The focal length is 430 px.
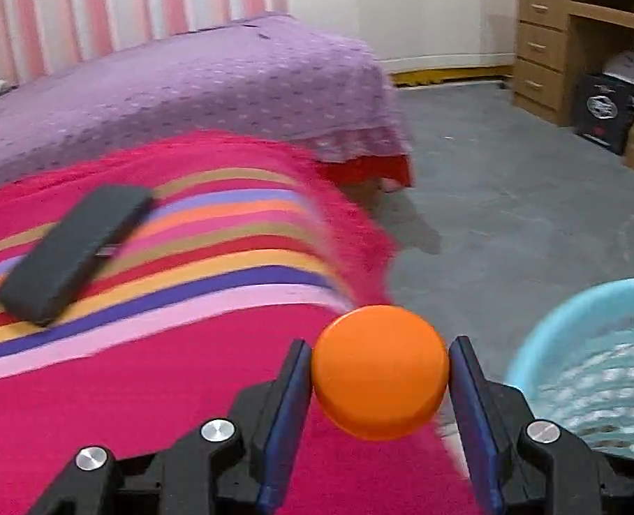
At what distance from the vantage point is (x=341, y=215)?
44.0 cm

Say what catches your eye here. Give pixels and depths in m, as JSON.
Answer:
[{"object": "orange round lid", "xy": [380, 372], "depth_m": 0.113}, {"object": "purple bed", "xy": [135, 95], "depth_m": 0.924}, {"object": "striped pink bed", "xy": [78, 406], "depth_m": 0.195}, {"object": "black case", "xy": [75, 245], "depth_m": 0.293}]

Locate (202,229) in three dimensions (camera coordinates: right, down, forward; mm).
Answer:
(-85, -20, 311)

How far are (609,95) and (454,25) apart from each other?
3.815ft

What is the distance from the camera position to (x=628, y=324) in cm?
22.7

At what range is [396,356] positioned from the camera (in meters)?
0.116

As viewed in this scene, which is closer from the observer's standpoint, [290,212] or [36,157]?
[290,212]

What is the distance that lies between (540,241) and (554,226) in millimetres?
102

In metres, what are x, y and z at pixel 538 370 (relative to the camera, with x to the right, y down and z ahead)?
(0.109, 0.058, 0.190)

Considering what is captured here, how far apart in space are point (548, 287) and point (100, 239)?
95.3cm

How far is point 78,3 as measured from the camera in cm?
216.1

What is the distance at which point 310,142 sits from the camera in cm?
100.8

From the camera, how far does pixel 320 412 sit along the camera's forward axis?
18.3 centimetres

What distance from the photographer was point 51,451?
173 millimetres

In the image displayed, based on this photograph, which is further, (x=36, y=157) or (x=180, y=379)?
(x=36, y=157)

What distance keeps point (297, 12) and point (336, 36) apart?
114.5cm

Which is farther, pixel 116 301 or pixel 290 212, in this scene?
pixel 290 212

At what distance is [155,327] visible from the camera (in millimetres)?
235
